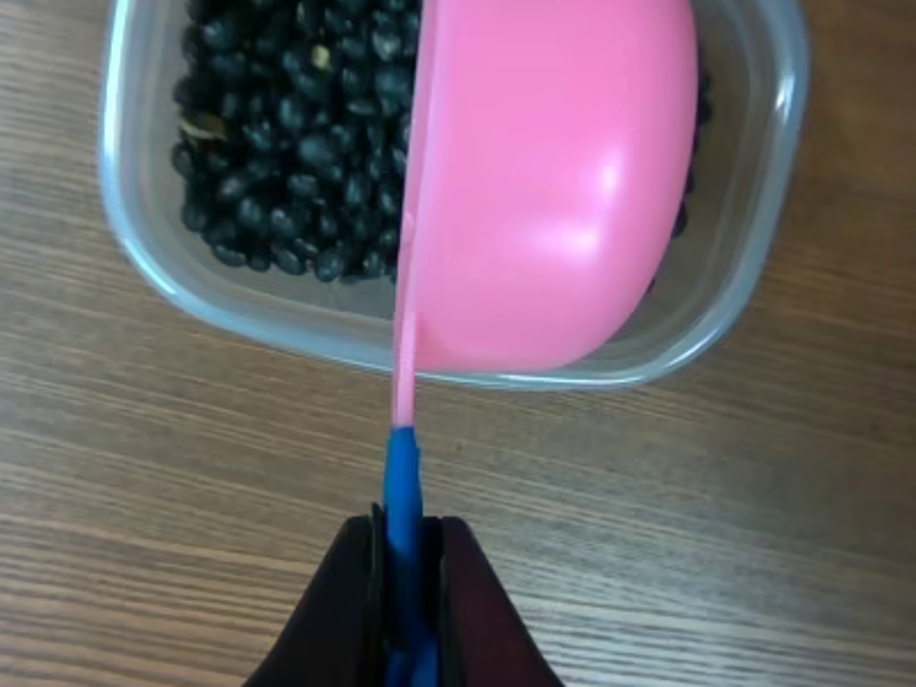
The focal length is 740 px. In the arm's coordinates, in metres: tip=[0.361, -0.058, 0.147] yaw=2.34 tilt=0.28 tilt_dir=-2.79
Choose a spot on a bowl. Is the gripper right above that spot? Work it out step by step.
Bowl: at (321, 319)
Going straight down, the gripper lands at: (368, 368)
Gap right in the picture ≈ -0.010 m
Gap up in the picture ≈ 0.011 m
Picture right, in the arm's axes = (cos(yaw), sin(yaw)) = (cos(2.34), sin(2.34)) = (-0.696, 0.718)
Picture up, in the arm's axes = (-sin(yaw), cos(yaw)) = (-0.718, -0.696)
Move = gap right · picture right + gap up · picture up = -0.010 · (-0.696, 0.718) + 0.011 · (-0.718, -0.696) = (-0.001, -0.015) m
Target = tip + move = (0.361, -0.058) + (-0.001, -0.015) = (0.360, -0.073) m
Distance to move = √((-0.001)² + (-0.015)²) = 0.015 m
Lined up (within 0.02 m)? 0.015 < 0.02, so yes
